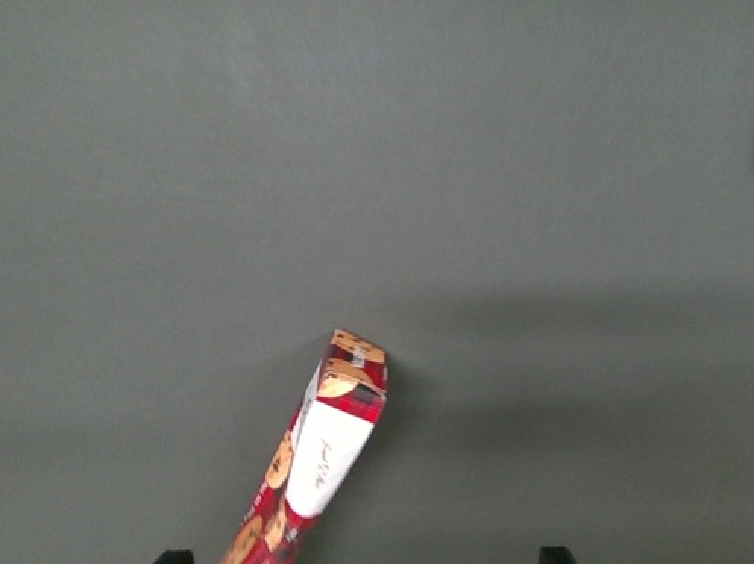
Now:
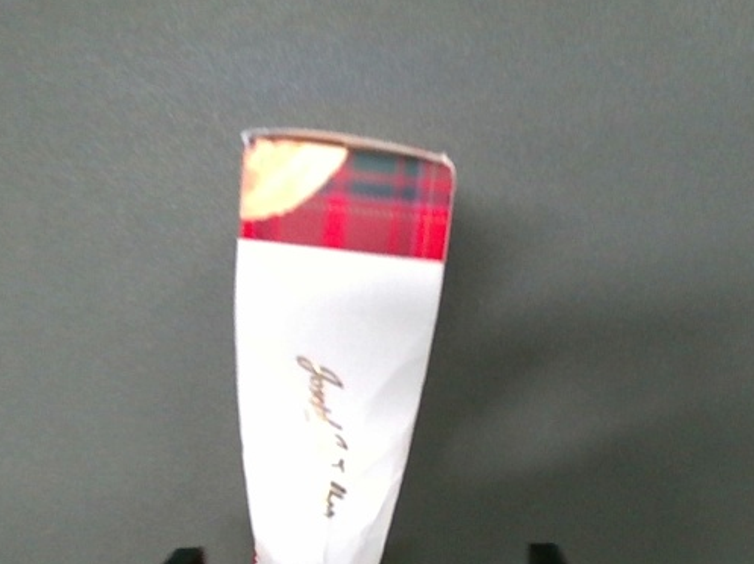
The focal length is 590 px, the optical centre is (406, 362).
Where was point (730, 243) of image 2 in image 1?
[503, 413]
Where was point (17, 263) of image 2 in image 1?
[199, 330]
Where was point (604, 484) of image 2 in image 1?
[425, 494]
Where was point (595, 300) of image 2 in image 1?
[442, 419]
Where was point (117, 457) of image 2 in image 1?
[215, 421]
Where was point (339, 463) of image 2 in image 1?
[324, 473]
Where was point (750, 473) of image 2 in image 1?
[488, 507]
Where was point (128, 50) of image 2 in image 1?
[277, 265]
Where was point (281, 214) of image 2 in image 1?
[330, 397]
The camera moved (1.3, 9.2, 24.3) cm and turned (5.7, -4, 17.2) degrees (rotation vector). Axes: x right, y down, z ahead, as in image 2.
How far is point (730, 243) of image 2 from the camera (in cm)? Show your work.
Match in image 1: (503, 413)
Lens distortion: small
With the camera's turn undone = (503, 413) rotated by (-5.7, 4, -17.2) degrees = (567, 435)
Shift in y = 435 - 243 = 192 px
Pixels from centre = 435 - 362 = 73 px
Depth = (focal length * move down - pixels from centre * move ahead) / shift = (590 * 9.2 - 73 * 24.3) / 192 = (5428 - 1773.9) / 192 = 3654.1 / 192 = 19.0 cm
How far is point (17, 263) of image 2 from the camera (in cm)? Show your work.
Match in image 1: (199, 330)
Lens distortion: small
With the camera's turn undone = (199, 330) rotated by (-5.7, 4, -17.2) degrees = (251, 443)
Shift in x = 251 - 17 = 234 px
Pixels from centre = 251 - 406 = -155 px
Depth = (focal length * move right - pixels from centre * move ahead) / shift = (590 * 1.3 - (-155) * 24.3) / 234 = (767 - (-3766.5)) / 234 = 4533.5 / 234 = 19.4 cm
